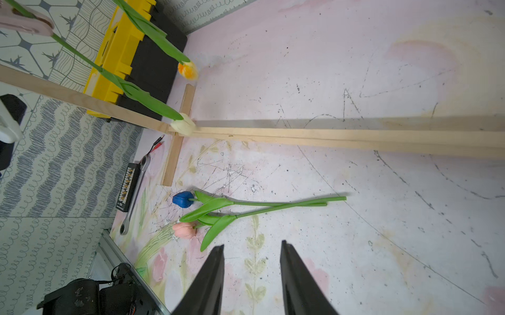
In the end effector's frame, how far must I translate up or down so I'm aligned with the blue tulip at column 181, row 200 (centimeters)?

down 16.3 cm

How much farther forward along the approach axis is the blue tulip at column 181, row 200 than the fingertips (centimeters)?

approx. 23.1 cm

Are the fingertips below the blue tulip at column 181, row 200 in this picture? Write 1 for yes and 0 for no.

1

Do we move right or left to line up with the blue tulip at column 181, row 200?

left

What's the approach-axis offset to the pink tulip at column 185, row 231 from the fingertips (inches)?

approx. 7.3 in

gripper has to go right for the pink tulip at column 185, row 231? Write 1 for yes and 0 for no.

0

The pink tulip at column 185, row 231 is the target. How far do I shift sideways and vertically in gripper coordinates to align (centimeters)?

left 13.1 cm, down 19.7 cm

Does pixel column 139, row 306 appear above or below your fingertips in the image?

below

